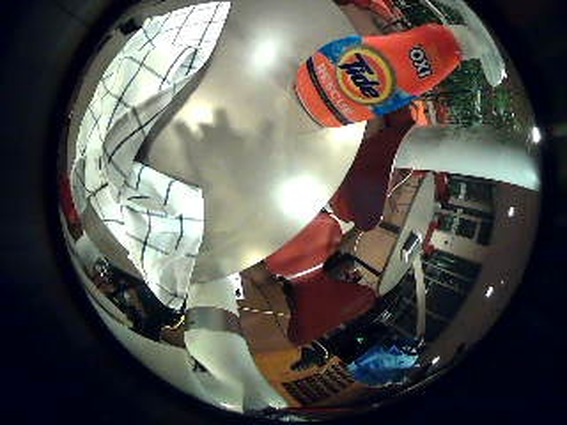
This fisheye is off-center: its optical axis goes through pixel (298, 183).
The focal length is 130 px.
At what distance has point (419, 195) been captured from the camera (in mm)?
570

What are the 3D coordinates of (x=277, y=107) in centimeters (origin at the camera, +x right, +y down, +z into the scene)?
(-3.8, -11.1, 19.2)

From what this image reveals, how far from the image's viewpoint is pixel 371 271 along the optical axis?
46.52 inches

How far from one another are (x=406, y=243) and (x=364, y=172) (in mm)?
542

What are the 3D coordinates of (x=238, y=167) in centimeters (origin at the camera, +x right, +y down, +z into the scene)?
(-9.0, -1.6, 17.8)

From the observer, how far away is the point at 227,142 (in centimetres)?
16.7

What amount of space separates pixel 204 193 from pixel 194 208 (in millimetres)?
25

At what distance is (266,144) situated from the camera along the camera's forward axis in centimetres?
19.2

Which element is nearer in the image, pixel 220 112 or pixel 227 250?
pixel 220 112

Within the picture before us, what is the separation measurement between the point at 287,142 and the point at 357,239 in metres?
2.225

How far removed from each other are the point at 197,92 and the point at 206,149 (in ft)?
0.285

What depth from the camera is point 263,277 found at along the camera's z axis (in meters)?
1.412

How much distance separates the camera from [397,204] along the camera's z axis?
7.324ft

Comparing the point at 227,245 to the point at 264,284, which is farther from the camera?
the point at 264,284

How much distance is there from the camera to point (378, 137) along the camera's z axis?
0.518 meters

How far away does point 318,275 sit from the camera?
0.801m

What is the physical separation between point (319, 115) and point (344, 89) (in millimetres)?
70

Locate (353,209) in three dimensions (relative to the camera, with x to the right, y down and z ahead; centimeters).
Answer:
(18.2, 11.1, 44.5)

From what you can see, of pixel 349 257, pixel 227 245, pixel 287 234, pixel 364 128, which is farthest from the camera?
pixel 349 257

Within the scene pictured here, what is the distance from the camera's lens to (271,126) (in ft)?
0.631

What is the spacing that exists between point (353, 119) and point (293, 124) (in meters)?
0.094

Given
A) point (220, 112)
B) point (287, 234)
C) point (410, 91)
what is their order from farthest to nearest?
point (287, 234) → point (220, 112) → point (410, 91)
